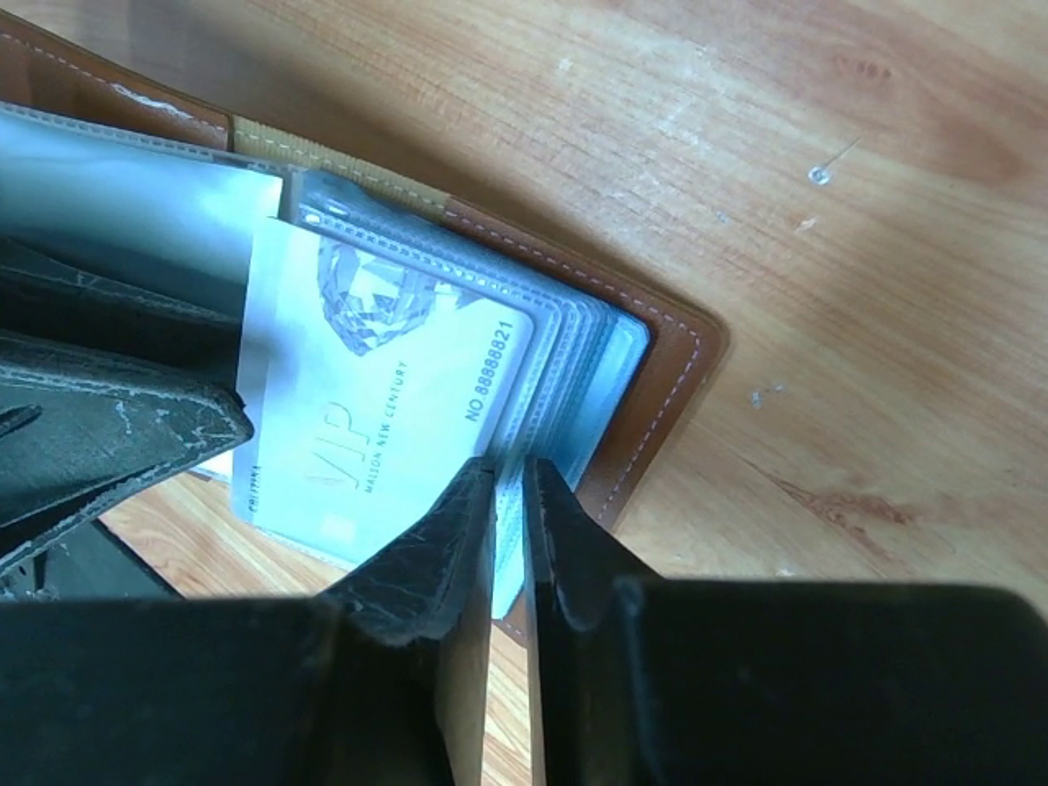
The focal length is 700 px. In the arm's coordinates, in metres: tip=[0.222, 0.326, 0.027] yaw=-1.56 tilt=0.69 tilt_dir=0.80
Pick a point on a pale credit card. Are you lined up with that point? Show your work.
Pale credit card: pixel (380, 411)
Spot straight below the gripper: (519, 442)
Gap right in the image ≈ -0.017 m
Gap up in the image ≈ 0.015 m
Image right, in the arm's axes = (cos(yaw), sin(yaw)) = (cos(-1.56), sin(-1.56)) = (0.011, -1.000)
Image up, in the arm's axes = (-sin(yaw), cos(yaw)) = (1.000, 0.011)
Move = gap right * image right + gap up * image up = -0.017 * (0.011, -1.000) + 0.015 * (1.000, 0.011) = (0.015, 0.017) m
Target = tip + move = (0.222, 0.326) + (0.015, 0.017) = (0.237, 0.343) m
Distance to move = sqrt(0.015^2 + 0.017^2) = 0.023 m
Lined up (within 0.02 m)? 0.023 >= 0.02, so no
